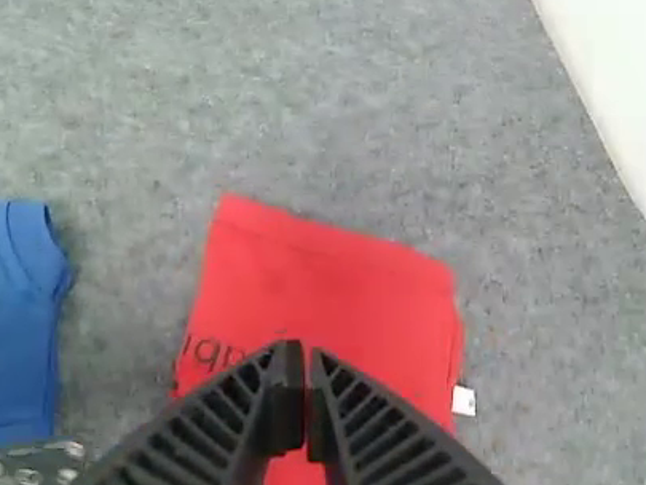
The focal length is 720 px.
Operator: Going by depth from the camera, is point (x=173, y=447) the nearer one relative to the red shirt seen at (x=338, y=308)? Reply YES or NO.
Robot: YES
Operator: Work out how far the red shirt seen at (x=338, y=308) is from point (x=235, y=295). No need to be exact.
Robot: roughly 6 centimeters
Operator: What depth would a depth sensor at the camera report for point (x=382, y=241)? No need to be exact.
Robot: roughly 40 centimeters
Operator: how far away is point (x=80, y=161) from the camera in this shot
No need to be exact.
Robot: roughly 40 centimeters
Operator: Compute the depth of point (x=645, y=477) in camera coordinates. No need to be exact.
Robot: roughly 43 centimeters
